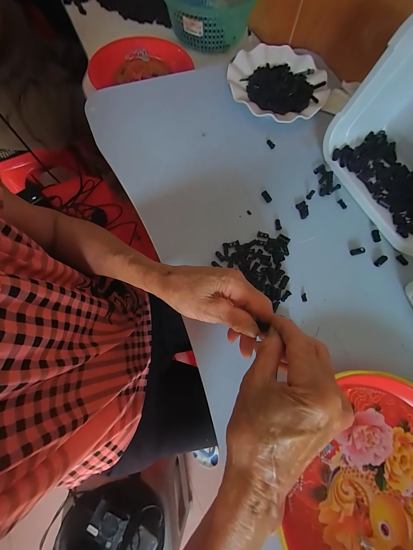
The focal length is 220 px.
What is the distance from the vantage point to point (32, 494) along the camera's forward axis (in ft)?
0.60

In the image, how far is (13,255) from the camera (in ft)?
0.63

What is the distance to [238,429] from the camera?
145 millimetres

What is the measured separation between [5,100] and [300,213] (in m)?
0.80

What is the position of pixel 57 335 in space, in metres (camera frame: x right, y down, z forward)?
(-0.146, 0.059, 0.212)

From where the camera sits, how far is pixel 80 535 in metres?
0.48

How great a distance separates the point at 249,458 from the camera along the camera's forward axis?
0.449ft

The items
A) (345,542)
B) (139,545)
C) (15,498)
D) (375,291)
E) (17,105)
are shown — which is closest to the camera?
(15,498)

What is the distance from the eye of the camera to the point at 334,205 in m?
0.34

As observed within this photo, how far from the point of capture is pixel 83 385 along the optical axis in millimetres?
257

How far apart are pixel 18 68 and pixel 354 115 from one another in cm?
80.3

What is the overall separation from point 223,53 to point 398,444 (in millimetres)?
839

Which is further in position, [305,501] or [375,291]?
[375,291]

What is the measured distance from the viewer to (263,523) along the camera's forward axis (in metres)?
0.13

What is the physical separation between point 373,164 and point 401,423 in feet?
1.21

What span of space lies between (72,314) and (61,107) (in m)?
0.73

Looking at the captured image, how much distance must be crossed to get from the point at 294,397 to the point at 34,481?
23.6 cm

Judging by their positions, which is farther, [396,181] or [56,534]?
[56,534]

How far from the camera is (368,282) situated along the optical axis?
0.30m

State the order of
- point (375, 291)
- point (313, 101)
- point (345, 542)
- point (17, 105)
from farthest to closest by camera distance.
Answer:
point (17, 105) → point (313, 101) → point (375, 291) → point (345, 542)

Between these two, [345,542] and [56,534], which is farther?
[56,534]

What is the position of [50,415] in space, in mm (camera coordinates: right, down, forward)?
(-149, 134, 207)

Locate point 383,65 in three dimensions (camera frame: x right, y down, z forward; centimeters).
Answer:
(21.7, -25.8, 26.7)
